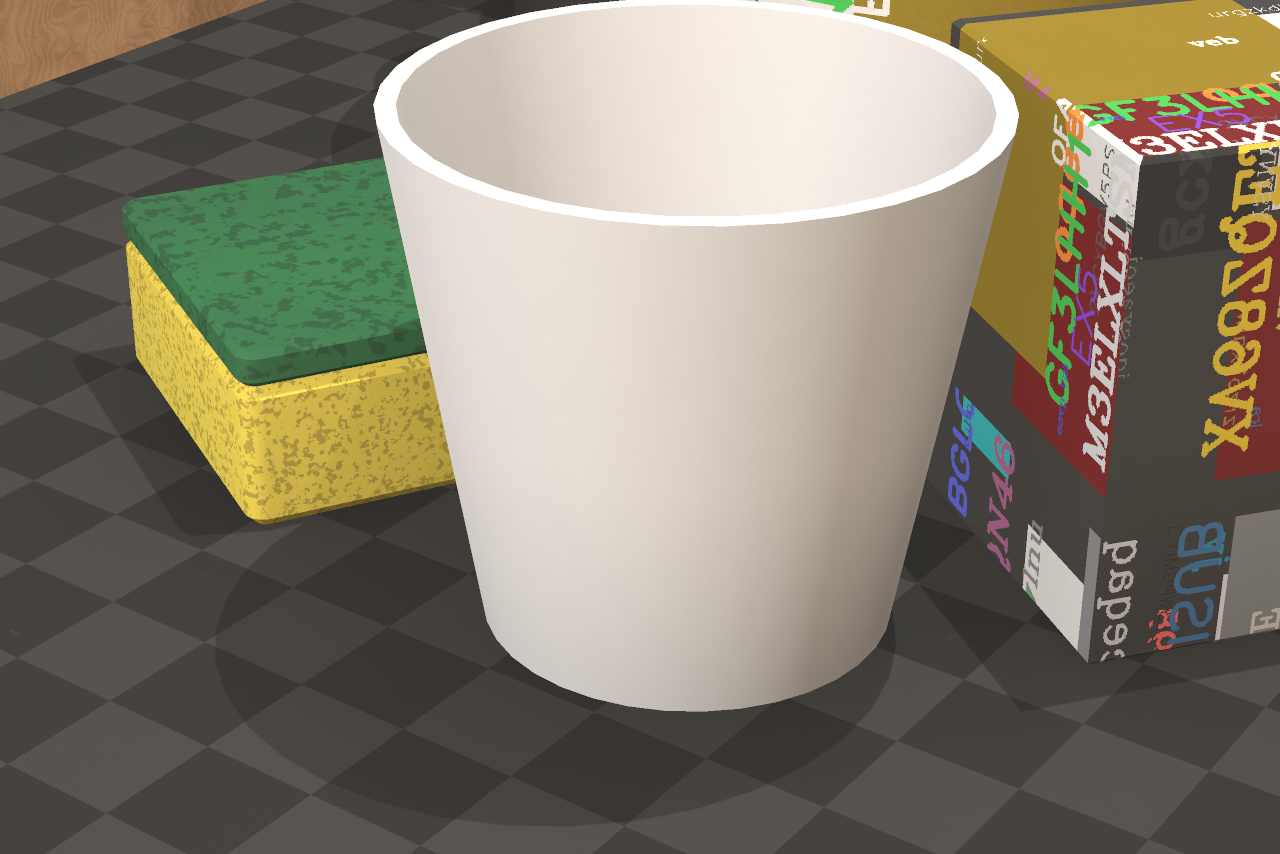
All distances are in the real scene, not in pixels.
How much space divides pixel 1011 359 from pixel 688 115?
62mm

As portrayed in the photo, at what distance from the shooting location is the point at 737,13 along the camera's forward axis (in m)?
0.382

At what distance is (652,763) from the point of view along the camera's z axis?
346 mm

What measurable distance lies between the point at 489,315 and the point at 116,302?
167 mm

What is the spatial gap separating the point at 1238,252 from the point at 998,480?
6.1cm

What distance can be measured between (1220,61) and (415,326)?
5.04 inches

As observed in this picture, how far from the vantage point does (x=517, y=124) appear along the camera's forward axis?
0.378m

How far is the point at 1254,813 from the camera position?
1.104ft

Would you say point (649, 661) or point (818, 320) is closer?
point (818, 320)

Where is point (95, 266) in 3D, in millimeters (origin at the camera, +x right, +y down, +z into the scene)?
(-105, -31, 490)

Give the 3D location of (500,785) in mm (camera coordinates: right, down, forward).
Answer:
(-19, 48, 341)

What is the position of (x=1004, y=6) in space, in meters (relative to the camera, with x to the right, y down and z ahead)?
(0.063, -0.072, 0.438)

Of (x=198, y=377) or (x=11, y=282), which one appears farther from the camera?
(x=11, y=282)

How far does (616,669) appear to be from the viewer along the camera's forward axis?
35.4 cm

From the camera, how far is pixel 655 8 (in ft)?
1.255

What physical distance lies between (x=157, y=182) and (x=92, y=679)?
188mm

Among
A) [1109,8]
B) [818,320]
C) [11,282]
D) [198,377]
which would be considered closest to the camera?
[818,320]

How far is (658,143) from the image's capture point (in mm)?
389

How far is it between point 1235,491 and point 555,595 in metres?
0.097

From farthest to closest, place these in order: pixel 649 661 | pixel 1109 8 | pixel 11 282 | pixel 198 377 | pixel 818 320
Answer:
pixel 11 282 → pixel 198 377 → pixel 1109 8 → pixel 649 661 → pixel 818 320

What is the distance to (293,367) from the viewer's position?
390mm

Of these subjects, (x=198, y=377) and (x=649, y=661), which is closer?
(x=649, y=661)

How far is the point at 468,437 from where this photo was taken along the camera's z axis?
13.70 inches
